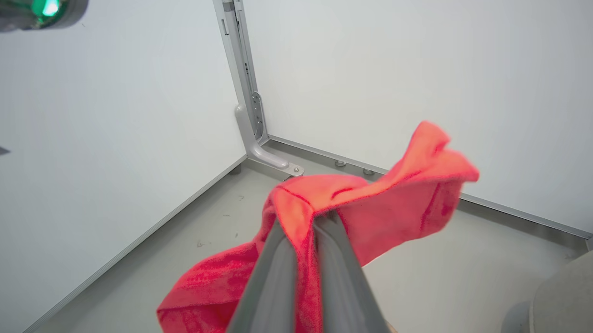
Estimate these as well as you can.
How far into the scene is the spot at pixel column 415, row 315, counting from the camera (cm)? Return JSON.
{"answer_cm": 45.4}

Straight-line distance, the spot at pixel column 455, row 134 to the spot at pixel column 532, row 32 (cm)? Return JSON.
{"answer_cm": 22.1}

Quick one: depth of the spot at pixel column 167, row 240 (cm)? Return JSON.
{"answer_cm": 64.3}

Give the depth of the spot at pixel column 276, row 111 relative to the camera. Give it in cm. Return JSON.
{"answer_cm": 78.2}

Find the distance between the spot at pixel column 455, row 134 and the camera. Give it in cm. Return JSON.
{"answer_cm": 52.3}

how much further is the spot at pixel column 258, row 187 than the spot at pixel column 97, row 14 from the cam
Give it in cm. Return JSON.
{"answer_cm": 41.4}

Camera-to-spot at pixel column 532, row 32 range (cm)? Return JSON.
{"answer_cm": 36.4}

